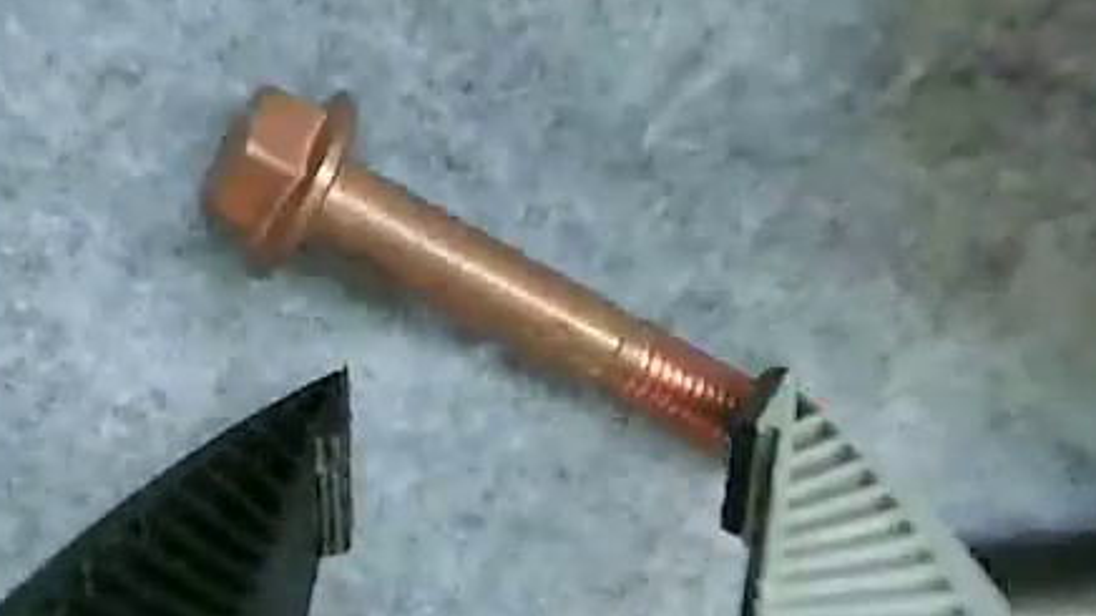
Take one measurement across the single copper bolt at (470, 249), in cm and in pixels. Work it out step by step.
Physical size ≈ 5.3 cm
Edges: (220, 143), (687, 342)
Size in pixels = √((687 − 220)² + (342 − 143)²) = 508 px
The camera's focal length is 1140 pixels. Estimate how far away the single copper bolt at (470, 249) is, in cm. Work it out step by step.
Distance = focal length × physical size ÷ size in pixels = 1140 × 5.3 ÷ 508 = 11.9 cm
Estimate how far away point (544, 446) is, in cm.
12.5
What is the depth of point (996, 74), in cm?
11.2
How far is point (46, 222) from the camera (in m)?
0.12
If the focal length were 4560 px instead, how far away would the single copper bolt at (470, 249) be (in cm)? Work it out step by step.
Distance = focal length × physical size ÷ size in pixels = 4560 × 5.3 ÷ 508 = 47.6 cm
